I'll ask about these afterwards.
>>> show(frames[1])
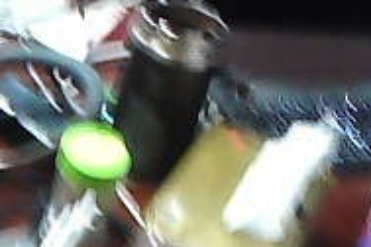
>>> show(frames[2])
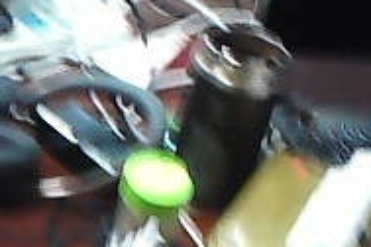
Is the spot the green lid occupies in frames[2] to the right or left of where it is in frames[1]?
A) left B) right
B) right
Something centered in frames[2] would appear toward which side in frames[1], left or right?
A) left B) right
A) left
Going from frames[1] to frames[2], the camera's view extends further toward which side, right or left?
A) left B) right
A) left
